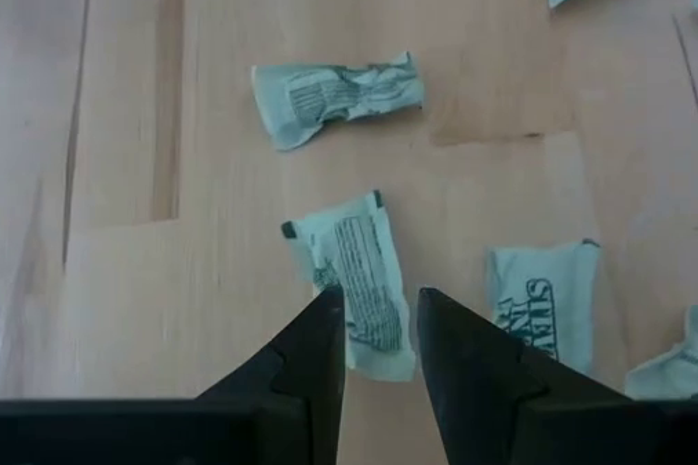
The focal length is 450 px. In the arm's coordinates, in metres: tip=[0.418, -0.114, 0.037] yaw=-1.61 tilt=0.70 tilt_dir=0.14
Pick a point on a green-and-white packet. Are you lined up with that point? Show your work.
Green-and-white packet: pixel (340, 239)
Spot straight below the gripper: (386, 316)
Gap right in the image ≈ -0.014 m
Gap up in the image ≈ 0.023 m
Image right, in the arm's axes = (cos(yaw), sin(yaw)) = (cos(-1.61), sin(-1.61)) = (-0.039, -0.999)
Image up, in the arm's axes = (-sin(yaw), cos(yaw)) = (0.999, -0.039)
Move = gap right × image right + gap up × image up = -0.014 × (-0.039, -0.999) + 0.023 × (0.999, -0.039) = (0.024, 0.013) m
Target = tip + move = (0.418, -0.114) + (0.024, 0.013) = (0.442, -0.101) m
Length of the move = √(0.024² + 0.013²) = 0.027 m
Lined up (within 0.02 m)? 0.027 ≥ 0.02, so no
